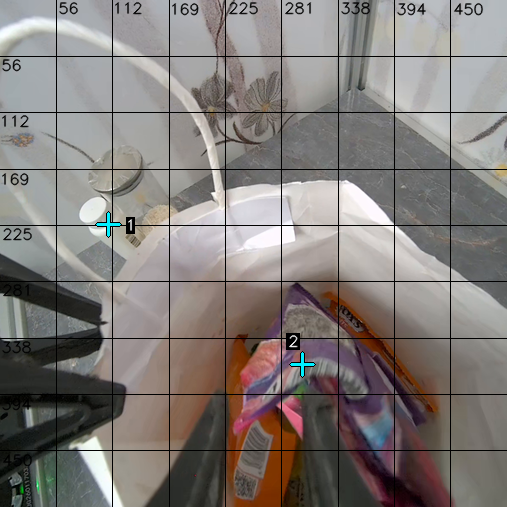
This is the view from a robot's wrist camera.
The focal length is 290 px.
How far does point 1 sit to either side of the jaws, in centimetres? 21.1 to the left
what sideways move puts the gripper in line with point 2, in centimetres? 2.5 to the right
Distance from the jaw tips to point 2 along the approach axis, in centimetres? 5.6
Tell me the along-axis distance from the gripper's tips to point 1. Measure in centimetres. 31.1
